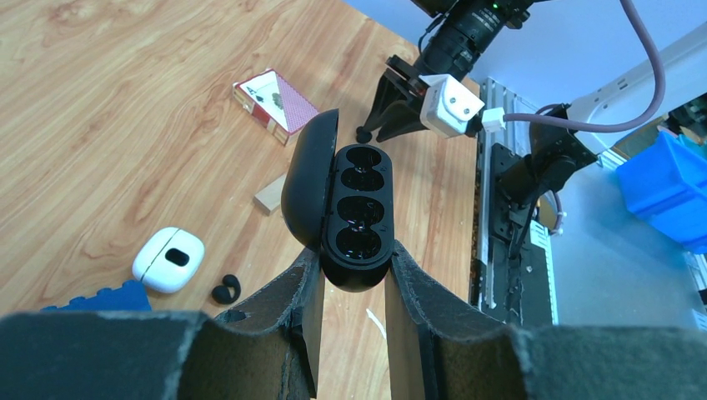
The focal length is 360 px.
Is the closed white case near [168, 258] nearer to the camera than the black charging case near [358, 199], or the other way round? The black charging case.
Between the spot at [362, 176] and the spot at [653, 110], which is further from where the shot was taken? The spot at [653, 110].
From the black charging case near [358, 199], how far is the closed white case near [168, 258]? 231 mm.
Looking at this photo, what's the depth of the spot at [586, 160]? 461 mm.
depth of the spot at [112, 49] 398 mm.
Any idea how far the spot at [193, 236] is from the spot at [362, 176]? 231 mm.
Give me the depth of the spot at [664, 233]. 740 mm.
